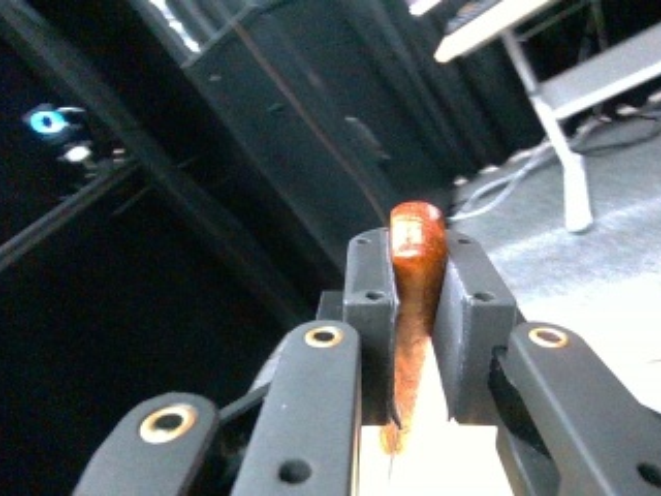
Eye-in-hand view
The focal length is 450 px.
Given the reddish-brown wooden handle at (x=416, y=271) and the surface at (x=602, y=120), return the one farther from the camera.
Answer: the surface at (x=602, y=120)
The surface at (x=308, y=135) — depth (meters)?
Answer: 1.43 m
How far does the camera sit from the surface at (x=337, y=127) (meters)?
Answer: 1.48 m
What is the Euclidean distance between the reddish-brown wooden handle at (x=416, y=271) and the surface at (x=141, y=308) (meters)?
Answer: 1.36 m
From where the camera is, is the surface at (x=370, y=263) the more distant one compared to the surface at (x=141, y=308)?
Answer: no
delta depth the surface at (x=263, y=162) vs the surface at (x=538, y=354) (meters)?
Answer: 1.37 m
